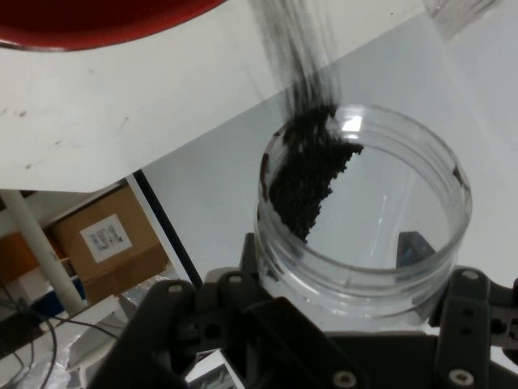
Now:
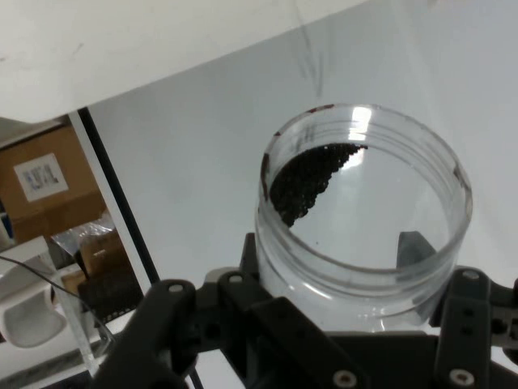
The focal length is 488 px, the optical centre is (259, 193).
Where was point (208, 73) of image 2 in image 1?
[250, 118]
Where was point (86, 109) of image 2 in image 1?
[140, 171]
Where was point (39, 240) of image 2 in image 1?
[110, 299]
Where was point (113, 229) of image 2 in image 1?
[178, 279]
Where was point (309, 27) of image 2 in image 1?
[343, 59]
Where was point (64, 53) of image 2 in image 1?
[112, 128]
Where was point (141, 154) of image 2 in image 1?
[195, 204]
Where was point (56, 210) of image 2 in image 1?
[122, 267]
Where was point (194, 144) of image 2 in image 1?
[245, 188]
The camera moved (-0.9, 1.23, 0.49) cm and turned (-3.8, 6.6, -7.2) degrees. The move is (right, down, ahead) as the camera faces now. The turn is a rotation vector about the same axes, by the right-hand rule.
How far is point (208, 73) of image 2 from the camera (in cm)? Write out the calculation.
Same point in image 1: (250, 118)
Lens distortion: small
With the camera's turn undone = (250, 118) rotated by (3.8, -6.6, 7.2) degrees = (205, 80)
Disparity in y = 80 - 73 = 7 px, too small to triangulate
Depth ~ 104.0 cm
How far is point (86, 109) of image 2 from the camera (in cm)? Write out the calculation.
Same point in image 1: (140, 171)
Lens distortion: small
With the camera's turn undone = (140, 171) rotated by (3.8, -6.6, 7.2) degrees = (84, 118)
Disparity in y = 118 - 109 = 9 px, too small to triangulate
Depth ~ 83.3 cm
